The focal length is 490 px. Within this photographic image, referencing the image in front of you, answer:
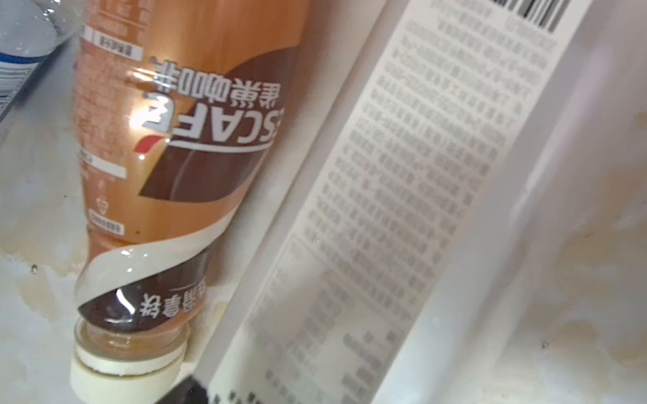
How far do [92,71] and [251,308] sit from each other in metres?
0.074

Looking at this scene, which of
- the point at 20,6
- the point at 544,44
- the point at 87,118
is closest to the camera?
the point at 544,44

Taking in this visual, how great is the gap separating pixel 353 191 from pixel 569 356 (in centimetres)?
8.1

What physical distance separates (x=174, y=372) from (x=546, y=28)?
165mm

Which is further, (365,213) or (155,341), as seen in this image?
(155,341)

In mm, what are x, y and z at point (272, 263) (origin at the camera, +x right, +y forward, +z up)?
(-9, 114, -11)

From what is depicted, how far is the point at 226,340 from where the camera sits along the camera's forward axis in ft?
0.399

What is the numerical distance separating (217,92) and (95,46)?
0.107 ft

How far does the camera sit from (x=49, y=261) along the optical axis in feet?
0.807

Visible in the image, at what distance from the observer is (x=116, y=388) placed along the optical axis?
180 millimetres

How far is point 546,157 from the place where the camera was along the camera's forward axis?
84mm

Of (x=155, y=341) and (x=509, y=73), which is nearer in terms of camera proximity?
(x=509, y=73)

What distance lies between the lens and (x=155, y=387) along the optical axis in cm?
18.8

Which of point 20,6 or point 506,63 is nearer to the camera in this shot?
point 506,63

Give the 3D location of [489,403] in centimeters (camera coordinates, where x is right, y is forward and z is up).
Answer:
(4.9, 14.5, -5.4)

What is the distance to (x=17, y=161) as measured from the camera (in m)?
0.258

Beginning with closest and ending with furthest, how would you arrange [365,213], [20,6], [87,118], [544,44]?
[544,44] < [365,213] < [87,118] < [20,6]

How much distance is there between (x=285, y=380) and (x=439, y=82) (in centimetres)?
6.5

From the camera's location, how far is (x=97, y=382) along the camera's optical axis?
0.181 m

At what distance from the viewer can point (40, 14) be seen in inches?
8.52

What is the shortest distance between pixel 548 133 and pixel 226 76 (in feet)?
0.286

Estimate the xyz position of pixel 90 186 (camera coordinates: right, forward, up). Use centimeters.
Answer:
(-6.1, 15.7, 0.6)

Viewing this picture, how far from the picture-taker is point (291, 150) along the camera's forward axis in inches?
6.98
